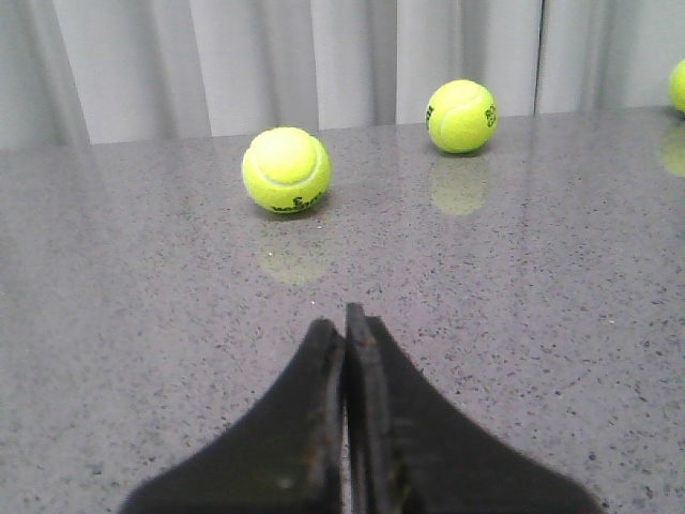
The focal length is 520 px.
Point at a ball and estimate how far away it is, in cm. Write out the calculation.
Position in the image: (286, 163)
Opposite edges: (242, 170), (330, 170)
Size in the image = 330 - 242 = 88 px
True size ≈ 6.6 cm
Depth = focal length × true size / size in the image = 520 × 6.6 / 88 = 39.0 cm
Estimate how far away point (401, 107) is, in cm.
62.1
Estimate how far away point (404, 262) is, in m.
0.331
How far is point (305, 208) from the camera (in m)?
0.410
